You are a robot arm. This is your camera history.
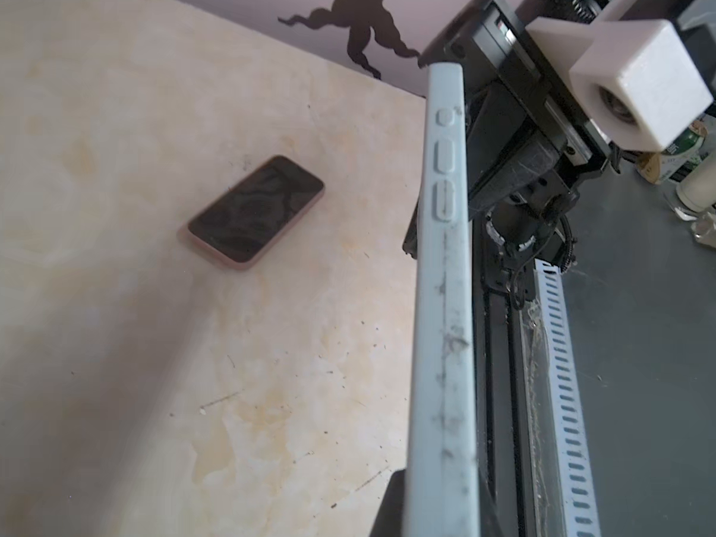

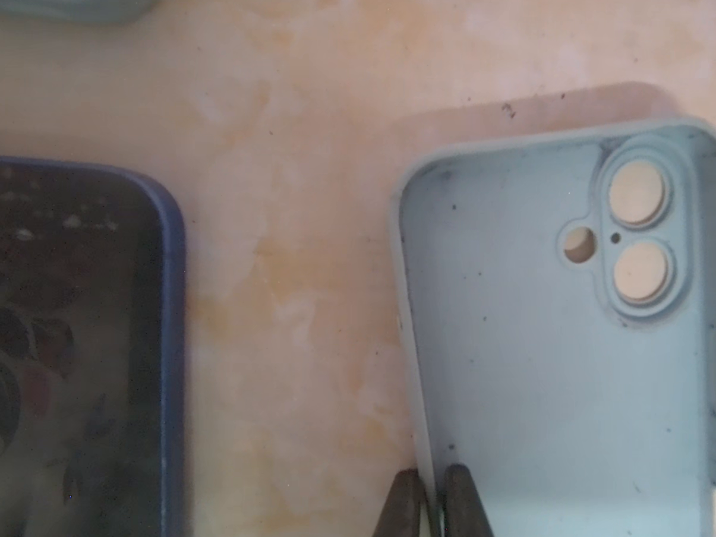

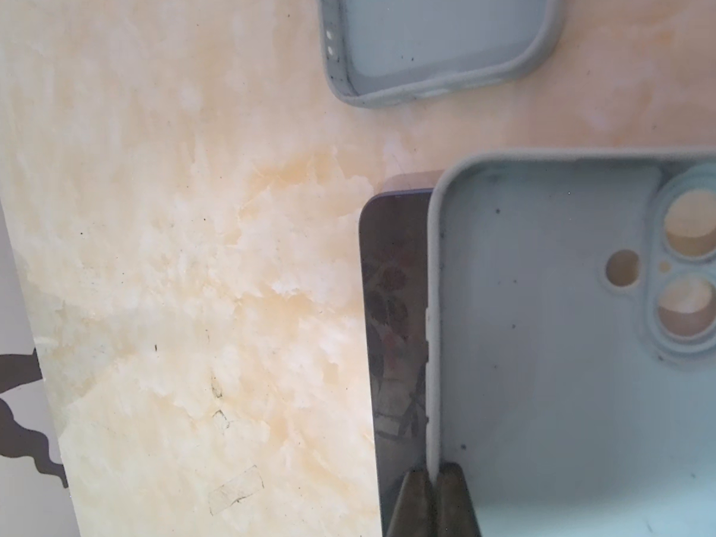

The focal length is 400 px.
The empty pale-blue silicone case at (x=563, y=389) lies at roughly 0.09 m from the camera.
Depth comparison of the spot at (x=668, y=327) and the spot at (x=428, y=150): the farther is the spot at (x=428, y=150).
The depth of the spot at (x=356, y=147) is 0.14 m.
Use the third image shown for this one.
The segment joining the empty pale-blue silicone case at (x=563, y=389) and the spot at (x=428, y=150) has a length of 0.07 m.
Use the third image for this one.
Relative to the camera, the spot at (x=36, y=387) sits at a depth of 0.49 m.
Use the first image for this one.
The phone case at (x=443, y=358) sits 0.07 m from the camera.
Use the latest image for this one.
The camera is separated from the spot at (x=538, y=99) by 0.10 m.
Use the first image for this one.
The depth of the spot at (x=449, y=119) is 0.10 m.
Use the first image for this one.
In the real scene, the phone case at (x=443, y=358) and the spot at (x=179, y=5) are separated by 0.74 m, point to point.
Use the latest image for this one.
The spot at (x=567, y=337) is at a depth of 0.09 m.
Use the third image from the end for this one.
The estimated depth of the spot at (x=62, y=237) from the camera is 0.41 m.
